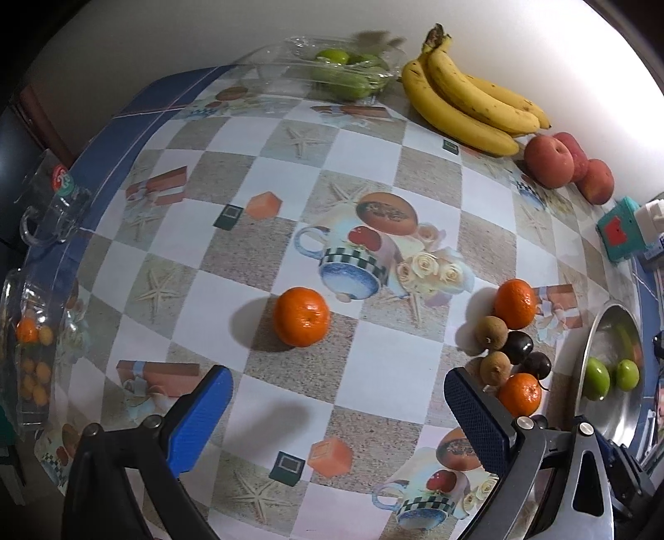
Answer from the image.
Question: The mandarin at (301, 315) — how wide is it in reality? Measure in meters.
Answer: Approximately 0.035 m

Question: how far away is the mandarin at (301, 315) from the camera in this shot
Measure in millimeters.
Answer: Approximately 148 mm

